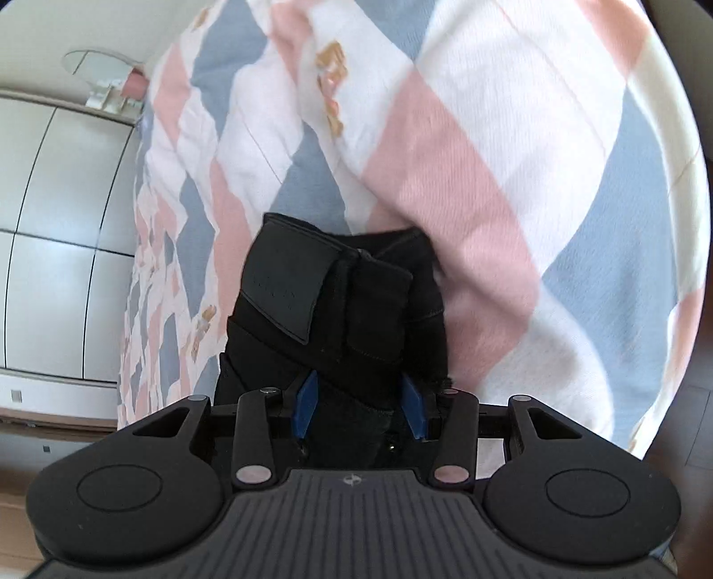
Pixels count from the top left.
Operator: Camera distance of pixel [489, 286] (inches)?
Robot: 5.1 in
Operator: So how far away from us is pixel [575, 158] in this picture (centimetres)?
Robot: 11.2 cm
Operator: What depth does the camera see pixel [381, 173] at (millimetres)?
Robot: 168 mm
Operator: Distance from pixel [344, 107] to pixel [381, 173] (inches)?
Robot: 2.2 in
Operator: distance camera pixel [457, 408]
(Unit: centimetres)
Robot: 8.6 cm
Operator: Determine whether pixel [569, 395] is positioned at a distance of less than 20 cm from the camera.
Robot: Yes
